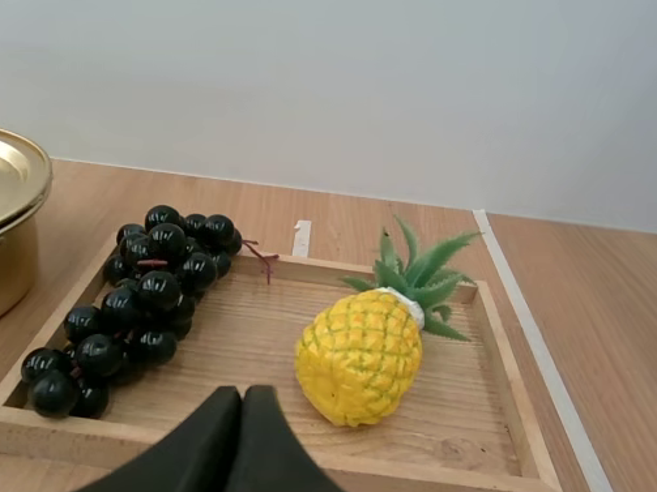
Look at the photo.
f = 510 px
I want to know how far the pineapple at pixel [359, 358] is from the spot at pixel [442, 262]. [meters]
0.094 m
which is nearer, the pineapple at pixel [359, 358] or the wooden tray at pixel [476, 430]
The pineapple
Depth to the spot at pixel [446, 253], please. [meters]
0.291 m
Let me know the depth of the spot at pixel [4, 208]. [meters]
0.264 m
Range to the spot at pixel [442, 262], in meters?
0.292 m
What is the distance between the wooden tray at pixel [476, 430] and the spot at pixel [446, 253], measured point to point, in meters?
0.096 m
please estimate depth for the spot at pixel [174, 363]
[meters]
0.275 m
